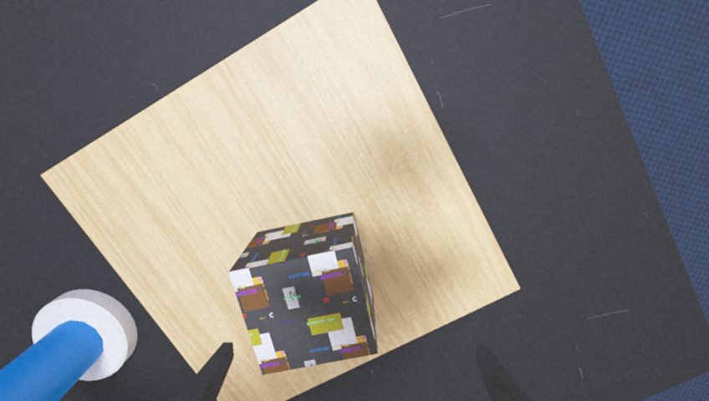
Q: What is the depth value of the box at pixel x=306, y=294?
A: 28.5 cm
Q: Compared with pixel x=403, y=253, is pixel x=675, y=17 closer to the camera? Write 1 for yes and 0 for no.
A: 0
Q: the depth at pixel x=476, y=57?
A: 32.3 cm
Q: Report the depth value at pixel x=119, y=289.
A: 38.1 cm
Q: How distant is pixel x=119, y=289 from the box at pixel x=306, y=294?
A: 21.5 cm
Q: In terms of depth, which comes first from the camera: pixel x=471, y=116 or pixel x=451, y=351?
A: pixel x=471, y=116
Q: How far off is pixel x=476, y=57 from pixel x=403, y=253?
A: 18.1 cm
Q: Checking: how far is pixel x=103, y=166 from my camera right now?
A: 34.9 cm
